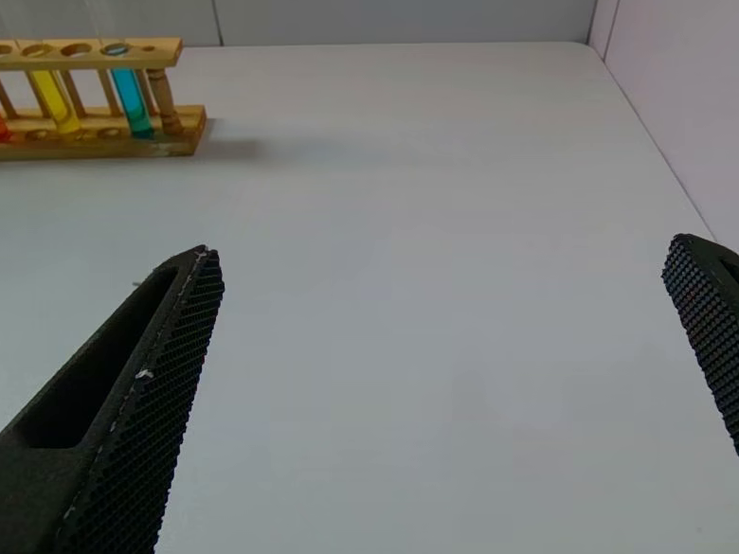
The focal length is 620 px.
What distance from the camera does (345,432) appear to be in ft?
1.008

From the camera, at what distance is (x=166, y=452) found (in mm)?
92

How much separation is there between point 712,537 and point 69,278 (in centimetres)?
38.6

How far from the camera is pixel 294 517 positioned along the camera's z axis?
10.46 inches

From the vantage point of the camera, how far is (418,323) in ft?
1.226

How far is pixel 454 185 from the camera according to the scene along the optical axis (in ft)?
1.633

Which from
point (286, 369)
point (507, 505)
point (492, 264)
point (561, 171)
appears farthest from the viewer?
point (561, 171)

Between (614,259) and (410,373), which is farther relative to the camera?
(614,259)

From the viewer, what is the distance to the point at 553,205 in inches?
18.74

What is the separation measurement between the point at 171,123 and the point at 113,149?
0.173ft

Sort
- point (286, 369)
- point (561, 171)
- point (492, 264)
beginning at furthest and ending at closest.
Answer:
point (561, 171) > point (492, 264) > point (286, 369)

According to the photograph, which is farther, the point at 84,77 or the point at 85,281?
the point at 84,77

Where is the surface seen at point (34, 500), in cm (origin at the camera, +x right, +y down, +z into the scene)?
(-3.4, 2.3, 6.4)

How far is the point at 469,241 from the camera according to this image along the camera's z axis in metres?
0.439

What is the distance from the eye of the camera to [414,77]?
0.667 meters

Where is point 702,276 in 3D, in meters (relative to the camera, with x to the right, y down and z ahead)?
(0.062, 0.000, 0.112)

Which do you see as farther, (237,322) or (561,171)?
(561,171)

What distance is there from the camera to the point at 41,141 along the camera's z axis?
52.3cm

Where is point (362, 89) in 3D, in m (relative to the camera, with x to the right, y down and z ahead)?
(-0.007, -0.194, 0.641)

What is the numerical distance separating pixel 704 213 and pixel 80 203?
477 mm

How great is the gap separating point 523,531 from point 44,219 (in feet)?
1.274

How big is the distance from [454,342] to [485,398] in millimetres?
45

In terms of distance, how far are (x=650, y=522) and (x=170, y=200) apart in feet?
1.272
